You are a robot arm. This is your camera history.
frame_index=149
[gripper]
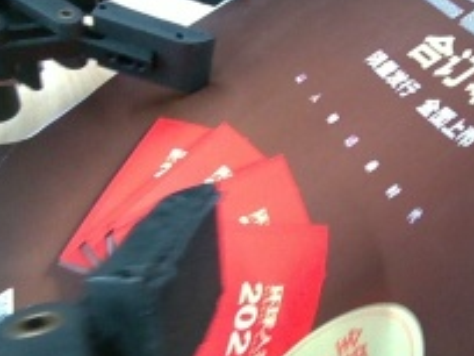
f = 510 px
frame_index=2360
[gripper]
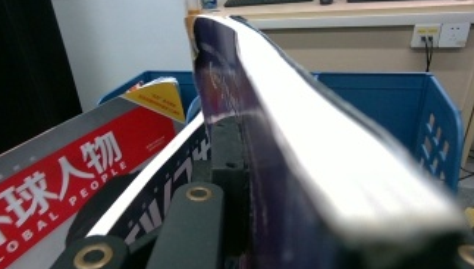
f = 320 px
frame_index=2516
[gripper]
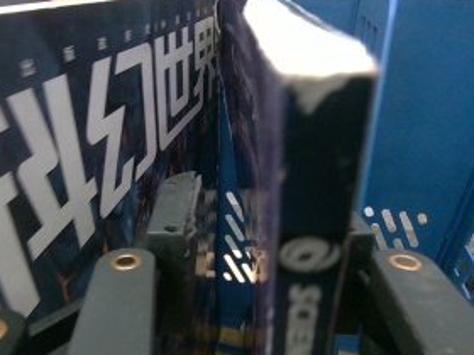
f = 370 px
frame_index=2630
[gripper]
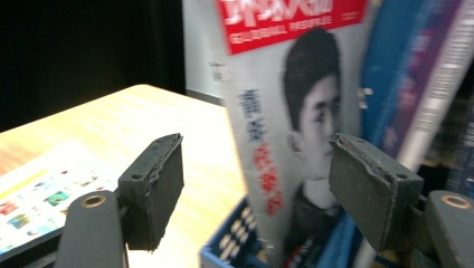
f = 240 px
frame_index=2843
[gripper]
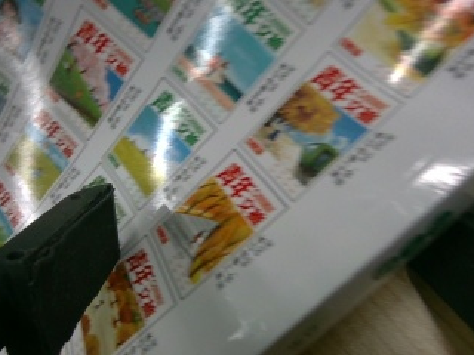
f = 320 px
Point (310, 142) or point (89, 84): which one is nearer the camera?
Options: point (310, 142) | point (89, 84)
point (310, 142)
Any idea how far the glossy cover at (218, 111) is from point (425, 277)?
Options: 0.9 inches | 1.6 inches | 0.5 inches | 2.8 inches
2.8 inches
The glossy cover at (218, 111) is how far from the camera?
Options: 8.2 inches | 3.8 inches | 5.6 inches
3.8 inches
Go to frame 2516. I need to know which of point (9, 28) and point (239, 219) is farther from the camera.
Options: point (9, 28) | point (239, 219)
point (239, 219)
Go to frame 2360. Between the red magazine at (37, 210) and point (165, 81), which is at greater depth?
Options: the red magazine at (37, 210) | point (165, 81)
point (165, 81)
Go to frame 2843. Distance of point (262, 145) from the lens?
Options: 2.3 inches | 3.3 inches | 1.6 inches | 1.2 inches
3.3 inches
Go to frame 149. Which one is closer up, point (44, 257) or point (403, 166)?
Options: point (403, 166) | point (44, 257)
point (403, 166)
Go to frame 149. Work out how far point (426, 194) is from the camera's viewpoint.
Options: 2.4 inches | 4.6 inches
4.6 inches
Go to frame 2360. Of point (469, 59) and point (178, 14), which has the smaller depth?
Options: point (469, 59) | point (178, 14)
point (469, 59)
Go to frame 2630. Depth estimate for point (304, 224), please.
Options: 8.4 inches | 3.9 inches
8.4 inches
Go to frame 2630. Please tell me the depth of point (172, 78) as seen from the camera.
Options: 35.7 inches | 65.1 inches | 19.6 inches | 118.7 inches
65.1 inches
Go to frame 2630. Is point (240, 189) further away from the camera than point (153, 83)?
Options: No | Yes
No
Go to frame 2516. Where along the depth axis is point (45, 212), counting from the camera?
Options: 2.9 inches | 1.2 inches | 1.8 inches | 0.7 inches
2.9 inches
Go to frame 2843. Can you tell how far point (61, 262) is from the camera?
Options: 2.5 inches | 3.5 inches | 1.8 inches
2.5 inches
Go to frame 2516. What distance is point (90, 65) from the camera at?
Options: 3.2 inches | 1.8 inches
3.2 inches
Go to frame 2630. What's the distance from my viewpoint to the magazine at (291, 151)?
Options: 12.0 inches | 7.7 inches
7.7 inches
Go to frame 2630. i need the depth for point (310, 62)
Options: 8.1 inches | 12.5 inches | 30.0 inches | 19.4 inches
8.1 inches
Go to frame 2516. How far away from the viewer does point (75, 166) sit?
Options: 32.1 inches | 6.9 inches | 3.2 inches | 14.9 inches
3.2 inches
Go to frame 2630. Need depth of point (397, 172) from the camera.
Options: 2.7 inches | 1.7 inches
2.7 inches
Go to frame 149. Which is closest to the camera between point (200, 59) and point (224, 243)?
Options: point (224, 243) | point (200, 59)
point (224, 243)
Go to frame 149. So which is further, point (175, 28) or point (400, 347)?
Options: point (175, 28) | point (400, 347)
point (175, 28)
